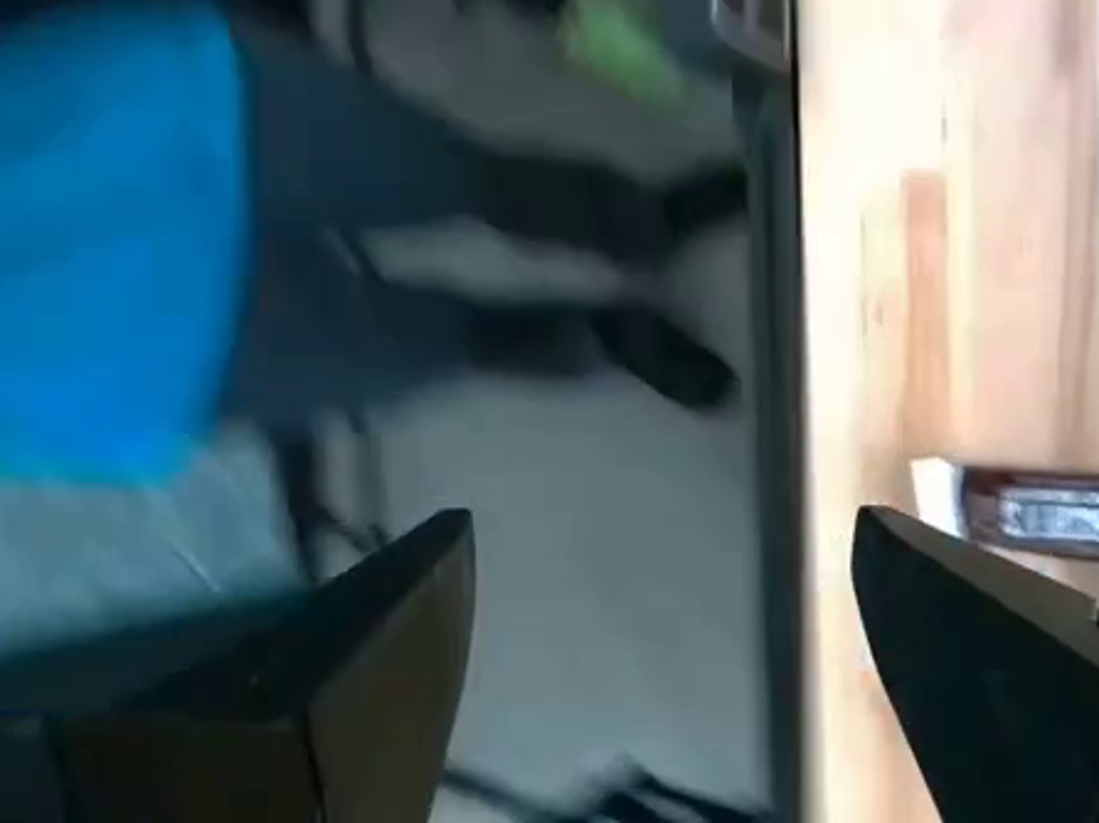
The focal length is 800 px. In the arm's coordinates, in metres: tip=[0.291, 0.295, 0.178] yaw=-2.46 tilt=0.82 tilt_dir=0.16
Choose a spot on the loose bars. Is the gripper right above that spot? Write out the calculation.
Loose bars: pixel (1078, 513)
Where the gripper would land: (1033, 474)
Error right in the picture ≈ 0.012 m
Error up in the picture ≈ -0.011 m
Picture right, in the arm's axes = (cos(yaw), sin(yaw)) = (cos(-2.46), sin(-2.46)) = (-0.777, -0.630)
Picture up, in the arm's axes = (-sin(yaw), cos(yaw)) = (0.630, -0.777)
Move = error right × picture right + error up × picture up = 0.012 × (-0.777, -0.630) + (-0.011) × (0.630, -0.777) = (-0.016, 0.001) m
Target = tip + move = (0.291, 0.295) + (-0.016, 0.001) = (0.275, 0.296) m
Distance to move = √((-0.016)² + 0.001²) = 0.016 m
Lined up (within 0.02 m)? 0.016 < 0.02, so yes
